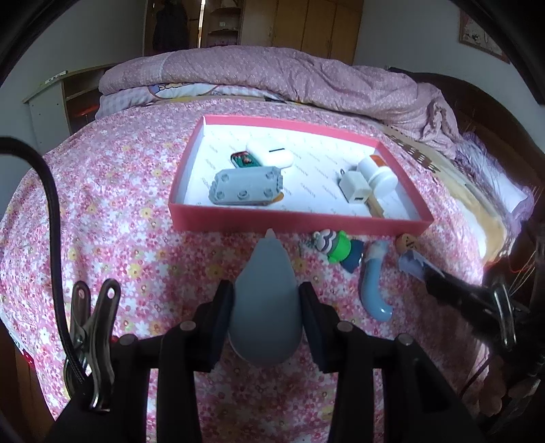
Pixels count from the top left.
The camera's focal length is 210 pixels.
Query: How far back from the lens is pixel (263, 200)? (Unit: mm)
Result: The depth is 183 millimetres.
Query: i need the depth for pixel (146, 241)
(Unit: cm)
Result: Maybe 16.1 centimetres.
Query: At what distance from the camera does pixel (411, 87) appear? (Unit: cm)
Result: Around 52.3 centimetres.
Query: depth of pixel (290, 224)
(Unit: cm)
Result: I'd say 17.0 centimetres.
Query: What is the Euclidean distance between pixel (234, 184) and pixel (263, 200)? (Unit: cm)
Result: I get 3.4 centimetres.
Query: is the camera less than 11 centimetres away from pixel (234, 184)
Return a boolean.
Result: false
